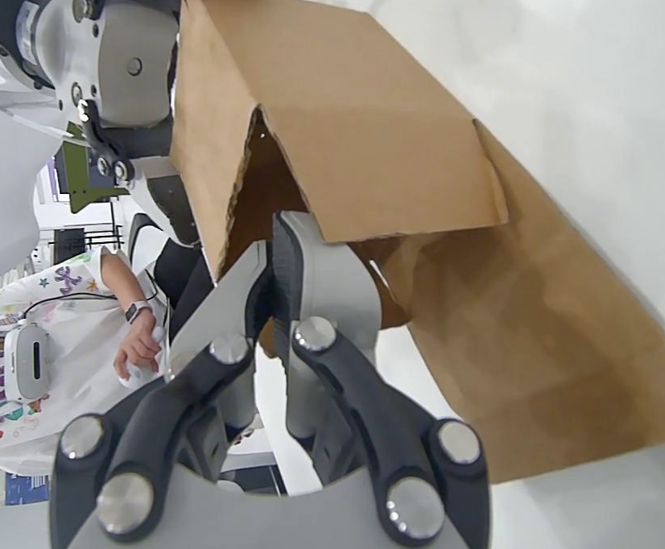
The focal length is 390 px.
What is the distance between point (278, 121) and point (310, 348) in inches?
2.37

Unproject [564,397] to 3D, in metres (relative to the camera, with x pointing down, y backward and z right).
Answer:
(0.036, -0.122, 0.068)

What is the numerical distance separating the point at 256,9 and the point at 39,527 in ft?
1.71

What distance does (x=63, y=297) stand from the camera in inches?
31.43

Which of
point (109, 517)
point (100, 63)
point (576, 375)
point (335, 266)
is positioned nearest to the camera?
point (109, 517)

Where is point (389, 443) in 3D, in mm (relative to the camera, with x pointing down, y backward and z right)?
(29, -71, 9)

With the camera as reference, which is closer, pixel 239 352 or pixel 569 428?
pixel 239 352

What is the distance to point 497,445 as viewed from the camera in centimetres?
14.5

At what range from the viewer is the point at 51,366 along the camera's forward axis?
741 millimetres

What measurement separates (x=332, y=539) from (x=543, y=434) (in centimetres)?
9.8

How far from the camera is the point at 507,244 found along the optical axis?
12.9cm

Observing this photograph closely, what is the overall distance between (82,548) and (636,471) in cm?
13.1

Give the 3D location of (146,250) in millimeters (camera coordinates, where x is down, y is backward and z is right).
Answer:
(-60, -943, -489)

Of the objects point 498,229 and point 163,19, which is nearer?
point 498,229

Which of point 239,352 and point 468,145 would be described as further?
point 468,145

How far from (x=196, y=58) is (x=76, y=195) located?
39.11 inches

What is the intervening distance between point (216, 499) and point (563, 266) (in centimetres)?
10.7

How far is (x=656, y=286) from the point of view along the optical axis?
99 millimetres

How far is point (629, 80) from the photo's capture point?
94 millimetres

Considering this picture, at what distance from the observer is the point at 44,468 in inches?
28.66

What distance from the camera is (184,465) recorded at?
0.07 metres

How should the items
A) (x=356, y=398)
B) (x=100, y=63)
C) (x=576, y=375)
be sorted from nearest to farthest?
(x=356, y=398) < (x=576, y=375) < (x=100, y=63)

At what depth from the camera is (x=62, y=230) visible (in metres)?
4.62
